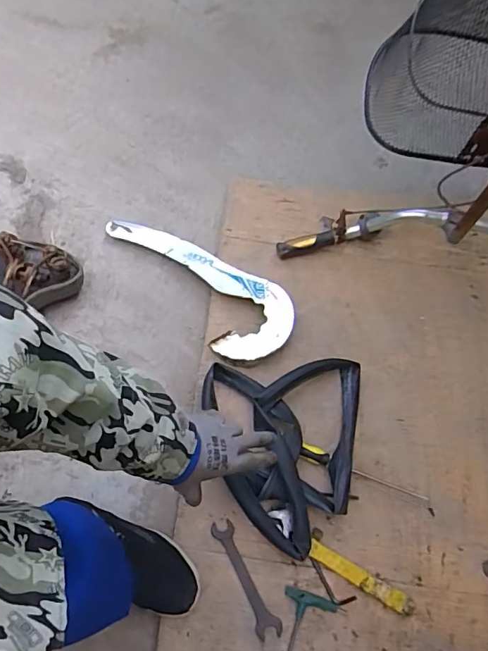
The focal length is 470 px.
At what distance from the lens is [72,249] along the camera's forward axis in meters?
0.96

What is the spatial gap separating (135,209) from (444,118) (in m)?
0.59

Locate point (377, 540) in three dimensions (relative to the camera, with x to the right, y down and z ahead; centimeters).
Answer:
(20.5, 33.5, 70.6)

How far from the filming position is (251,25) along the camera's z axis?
1330mm

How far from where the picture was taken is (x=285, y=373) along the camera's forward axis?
820mm

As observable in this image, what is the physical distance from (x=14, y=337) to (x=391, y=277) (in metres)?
0.79

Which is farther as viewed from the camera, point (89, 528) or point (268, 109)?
point (268, 109)

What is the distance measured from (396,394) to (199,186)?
1.943 ft

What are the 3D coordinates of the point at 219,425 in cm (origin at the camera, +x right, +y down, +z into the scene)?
(-3.3, 13.4, 60.4)

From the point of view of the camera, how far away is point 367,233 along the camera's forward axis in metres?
0.94

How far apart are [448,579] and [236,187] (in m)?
0.83

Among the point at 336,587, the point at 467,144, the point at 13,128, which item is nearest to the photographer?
the point at 336,587

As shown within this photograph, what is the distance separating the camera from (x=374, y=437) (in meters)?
0.79

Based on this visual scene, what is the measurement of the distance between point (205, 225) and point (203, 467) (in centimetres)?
58.0

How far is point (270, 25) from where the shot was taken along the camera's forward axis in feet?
4.34

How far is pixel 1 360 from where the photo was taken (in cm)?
28.9

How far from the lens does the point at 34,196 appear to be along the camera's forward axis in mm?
1004

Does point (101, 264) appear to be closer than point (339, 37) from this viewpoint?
Yes

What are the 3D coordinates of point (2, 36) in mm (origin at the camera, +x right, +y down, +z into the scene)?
(-616, -717, 1248)

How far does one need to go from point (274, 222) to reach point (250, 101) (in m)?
0.40

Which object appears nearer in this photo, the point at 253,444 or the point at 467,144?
the point at 253,444

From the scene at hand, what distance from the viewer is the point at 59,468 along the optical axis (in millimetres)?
741

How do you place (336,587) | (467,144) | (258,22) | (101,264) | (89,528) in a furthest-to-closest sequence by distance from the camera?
(258,22)
(101,264)
(467,144)
(336,587)
(89,528)
